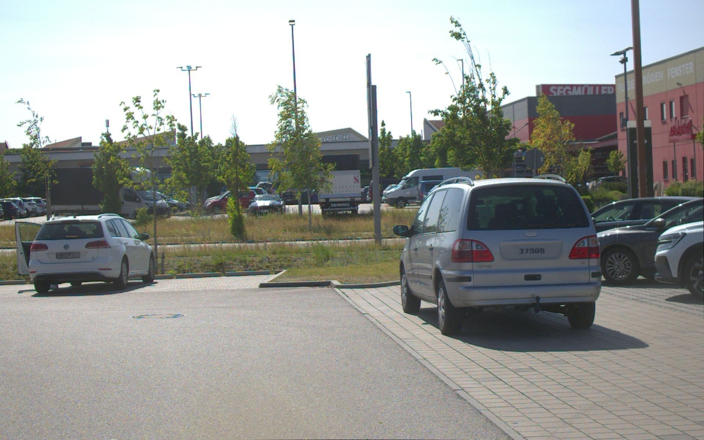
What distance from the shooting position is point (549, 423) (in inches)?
339

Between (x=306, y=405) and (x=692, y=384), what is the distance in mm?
3210

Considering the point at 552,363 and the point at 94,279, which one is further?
the point at 94,279

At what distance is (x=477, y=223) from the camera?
44.5 ft

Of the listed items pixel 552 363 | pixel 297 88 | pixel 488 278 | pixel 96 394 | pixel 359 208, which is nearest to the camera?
pixel 96 394

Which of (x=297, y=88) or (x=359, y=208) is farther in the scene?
(x=359, y=208)

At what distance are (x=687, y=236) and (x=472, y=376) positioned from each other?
300 inches

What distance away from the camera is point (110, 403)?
931 centimetres

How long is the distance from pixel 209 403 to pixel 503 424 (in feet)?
7.45

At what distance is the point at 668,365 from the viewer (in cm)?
1126

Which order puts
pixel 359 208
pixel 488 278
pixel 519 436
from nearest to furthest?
pixel 519 436
pixel 488 278
pixel 359 208

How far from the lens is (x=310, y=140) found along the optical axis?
6151cm

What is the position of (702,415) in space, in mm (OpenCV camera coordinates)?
(2460, 1390, 8766)

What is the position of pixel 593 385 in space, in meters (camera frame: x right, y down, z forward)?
(1.98, 1.38, 10.24)

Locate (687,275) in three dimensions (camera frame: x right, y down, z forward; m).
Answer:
(4.67, 0.82, 17.36)

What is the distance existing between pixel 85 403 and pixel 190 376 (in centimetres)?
155

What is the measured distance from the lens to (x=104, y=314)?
689 inches

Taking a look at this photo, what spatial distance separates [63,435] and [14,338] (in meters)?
6.30

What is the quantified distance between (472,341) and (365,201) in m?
54.1

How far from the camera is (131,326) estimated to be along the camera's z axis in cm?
1560

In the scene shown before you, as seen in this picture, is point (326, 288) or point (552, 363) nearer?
point (552, 363)

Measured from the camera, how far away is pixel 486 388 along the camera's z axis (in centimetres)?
1033

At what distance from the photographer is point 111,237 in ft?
76.7
